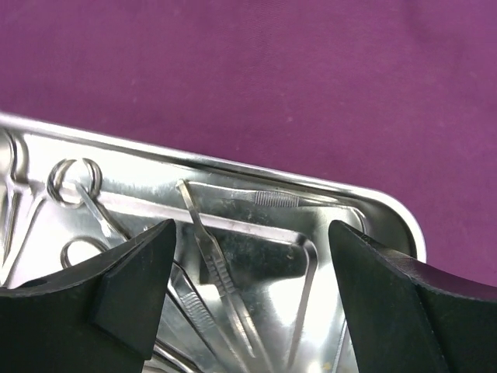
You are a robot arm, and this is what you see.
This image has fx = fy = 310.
Measured against the claw, the cloth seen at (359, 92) lies right.
The gap between the jaw tips and the tray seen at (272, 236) is about 2.1 centimetres.
Measured from the fingertips, the thin silver instrument seen at (241, 318) is 5.7 centimetres away.
